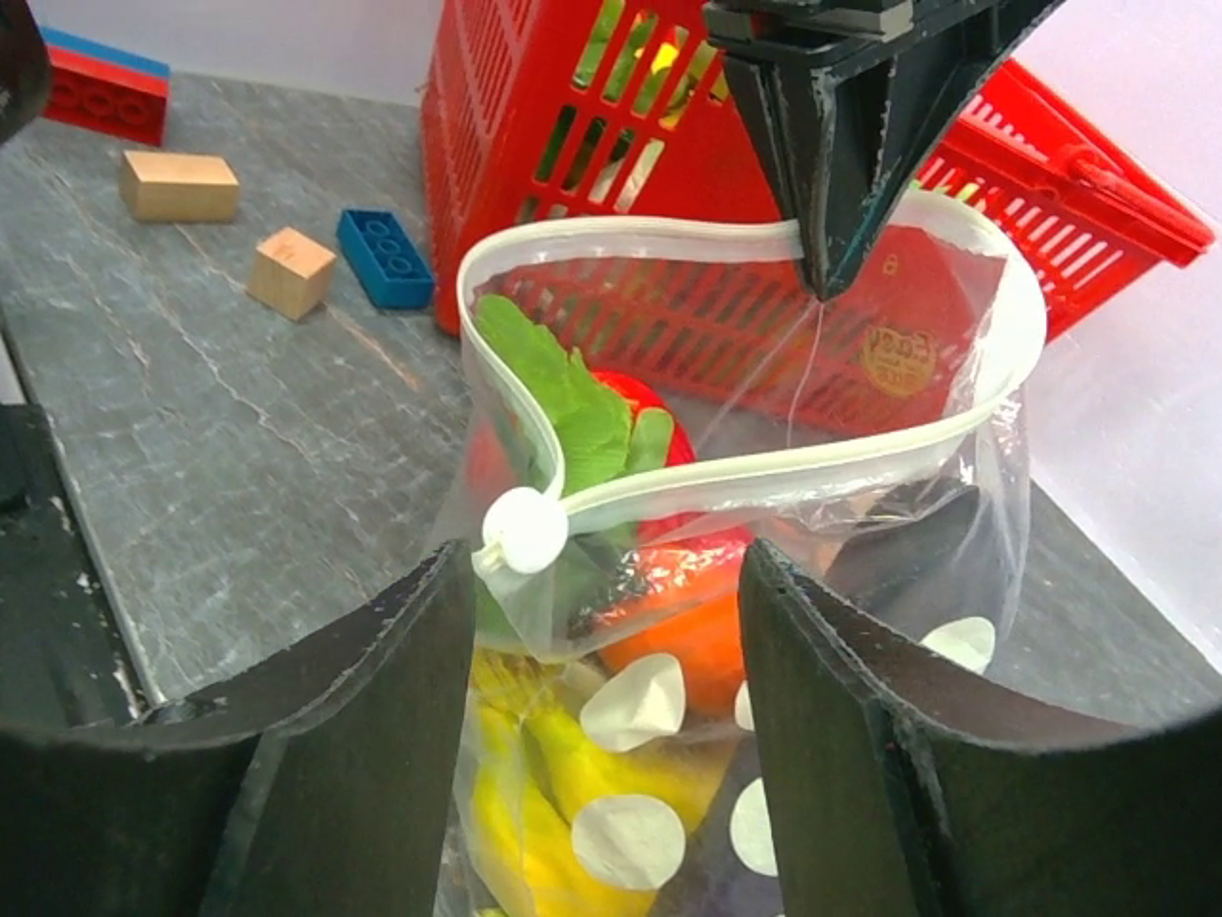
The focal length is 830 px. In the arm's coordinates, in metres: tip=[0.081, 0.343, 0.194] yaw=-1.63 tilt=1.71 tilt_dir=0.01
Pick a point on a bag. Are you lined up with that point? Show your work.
Bag: at (711, 411)
Spot straight below the gripper: (340, 900)
Offset right in the picture ≈ 0.066 m
Offset up in the picture ≈ 0.133 m
Picture right, in the arm's axes = (cos(yaw), sin(yaw)) = (cos(-1.63), sin(-1.63)) = (-0.059, -0.998)
Picture up, in the arm's axes = (-sin(yaw), cos(yaw)) = (0.998, -0.059)
Move = offset right · picture right + offset up · picture up = 0.066 · (-0.059, -0.998) + 0.133 · (0.998, -0.059) = (0.129, -0.074) m
New position = tip + move = (0.081, 0.343) + (0.129, -0.074) = (0.210, 0.269) m
Length of the move = √(0.129² + (-0.074)²) = 0.149 m
Lined up (within 0.02 m)? 0.149 ≥ 0.02, so no
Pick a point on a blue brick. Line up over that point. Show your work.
Blue brick: at (384, 258)
Spot straight below the gripper: (340, 900)
Offset right in the picture ≈ -0.061 m, ignoring height (the point only appears right of the landing spot because of the viewpoint)
Offset up in the picture ≈ 0.321 m
Picture right, in the arm's axes = (cos(yaw), sin(yaw)) = (cos(-1.63), sin(-1.63)) = (-0.059, -0.998)
Picture up, in the arm's axes = (-sin(yaw), cos(yaw)) = (0.998, -0.059)
Move = offset right · picture right + offset up · picture up = -0.061 · (-0.059, -0.998) + 0.321 · (0.998, -0.059) = (0.324, 0.042) m
New position = tip + move = (0.081, 0.343) + (0.324, 0.042) = (0.405, 0.385) m
Length of the move = √(0.324² + 0.042²) = 0.327 m
Lined up before moving (within 0.02 m)? 0.327 ≥ 0.02, so no
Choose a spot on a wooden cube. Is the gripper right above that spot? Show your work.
Wooden cube: at (176, 186)
Spot straight below the gripper: (340, 900)
Offset right in the picture ≈ -0.167 m
Offset up in the picture ≈ 0.305 m
Picture right, in the arm's axes = (cos(yaw), sin(yaw)) = (cos(-1.63), sin(-1.63)) = (-0.059, -0.998)
Picture up, in the arm's axes = (-sin(yaw), cos(yaw)) = (0.998, -0.059)
Move = offset right · picture right + offset up · picture up = -0.167 · (-0.059, -0.998) + 0.305 · (0.998, -0.059) = (0.314, 0.149) m
New position = tip + move = (0.081, 0.343) + (0.314, 0.149) = (0.395, 0.492) m
Length of the move = √(0.314² + 0.149²) = 0.348 m
Lined up (within 0.02 m)? 0.348 ≥ 0.02, so no
